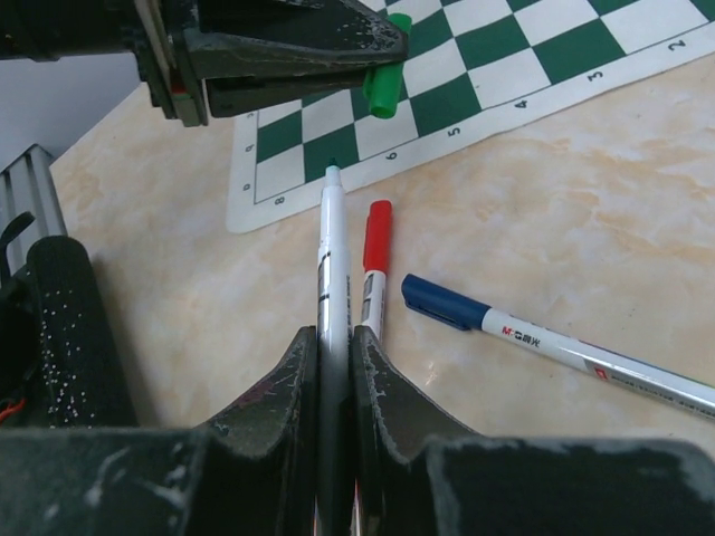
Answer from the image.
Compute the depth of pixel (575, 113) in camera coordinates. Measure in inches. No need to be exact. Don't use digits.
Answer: Nine inches
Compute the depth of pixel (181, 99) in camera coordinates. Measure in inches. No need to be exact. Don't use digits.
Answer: Seven inches
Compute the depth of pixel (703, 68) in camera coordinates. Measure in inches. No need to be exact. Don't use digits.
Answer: Nine inches
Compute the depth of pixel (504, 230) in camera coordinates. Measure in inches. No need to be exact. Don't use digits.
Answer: Nine inches
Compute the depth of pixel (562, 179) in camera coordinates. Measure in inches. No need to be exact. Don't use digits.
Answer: Nine inches
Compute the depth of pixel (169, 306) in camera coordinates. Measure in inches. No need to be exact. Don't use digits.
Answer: Twelve inches
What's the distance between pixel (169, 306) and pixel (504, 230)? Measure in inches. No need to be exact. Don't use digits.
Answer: Eight inches
